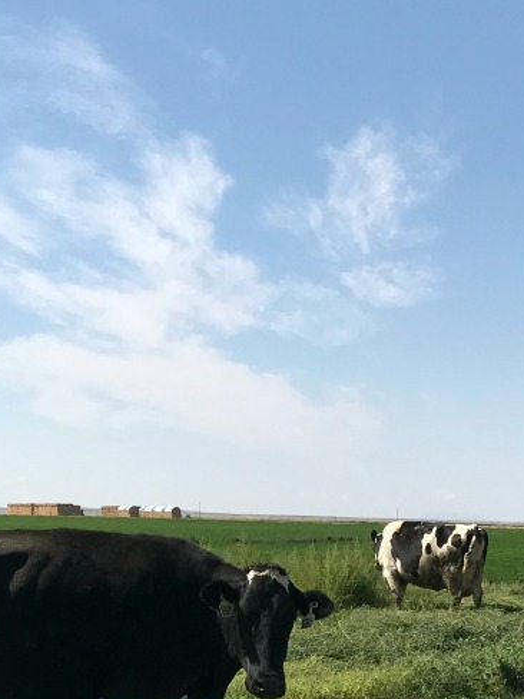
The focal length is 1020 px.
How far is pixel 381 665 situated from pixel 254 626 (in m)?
8.52

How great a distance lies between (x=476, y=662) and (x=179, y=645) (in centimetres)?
809

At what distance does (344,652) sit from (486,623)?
4.64 m

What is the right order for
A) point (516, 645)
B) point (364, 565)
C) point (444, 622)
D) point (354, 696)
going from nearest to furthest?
point (354, 696)
point (516, 645)
point (444, 622)
point (364, 565)

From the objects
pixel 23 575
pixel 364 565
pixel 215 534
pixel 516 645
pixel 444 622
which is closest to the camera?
pixel 23 575

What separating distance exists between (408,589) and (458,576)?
4805 mm

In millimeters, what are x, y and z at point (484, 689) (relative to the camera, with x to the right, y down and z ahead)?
(2992, 4594, 13664)

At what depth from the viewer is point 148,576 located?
24.8 ft

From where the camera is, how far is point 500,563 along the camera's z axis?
42.2 meters

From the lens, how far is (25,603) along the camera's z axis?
23.4 ft

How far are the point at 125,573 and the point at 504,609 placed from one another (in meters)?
17.6

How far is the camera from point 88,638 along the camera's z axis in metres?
7.21

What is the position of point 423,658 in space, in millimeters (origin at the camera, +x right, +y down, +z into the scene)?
(2392, 4608, 15081)

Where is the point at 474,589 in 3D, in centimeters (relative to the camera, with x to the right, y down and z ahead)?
(512, 583, 2464)

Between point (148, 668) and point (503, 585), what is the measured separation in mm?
25053

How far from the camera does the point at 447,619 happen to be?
19.9m

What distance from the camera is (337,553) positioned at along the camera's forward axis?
80.7 feet

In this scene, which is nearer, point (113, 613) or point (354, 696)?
point (113, 613)

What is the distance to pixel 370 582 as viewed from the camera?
79.5 feet

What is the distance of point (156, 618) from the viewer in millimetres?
7463

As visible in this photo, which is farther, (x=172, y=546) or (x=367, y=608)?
(x=367, y=608)

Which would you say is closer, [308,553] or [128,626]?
[128,626]

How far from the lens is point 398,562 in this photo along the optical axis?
25234 mm
